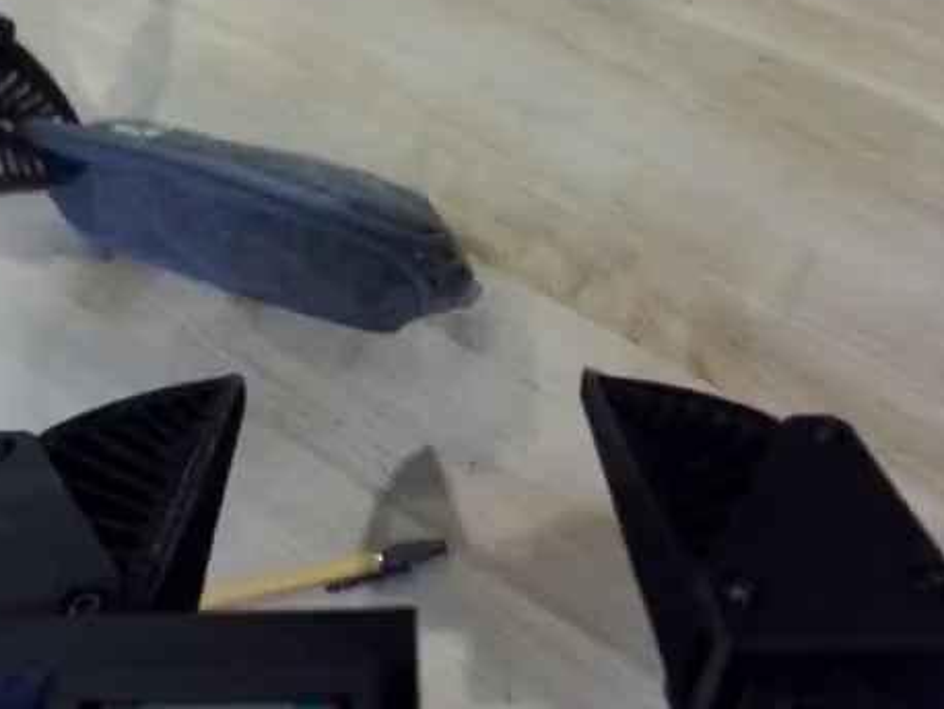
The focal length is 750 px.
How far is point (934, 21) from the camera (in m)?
0.406
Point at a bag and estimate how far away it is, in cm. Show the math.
Position in the image: (279, 225)
Opposite edges: (78, 173), (478, 282)
Size in the image = √((478 - 78)² + (282 - 173)²) = 415 px
Physical size ≈ 20.9 cm
Depth = focal length · physical size / size in the image = 750 · 20.9 / 415 = 37.8 cm
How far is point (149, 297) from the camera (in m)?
0.433
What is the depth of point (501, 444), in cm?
38.5
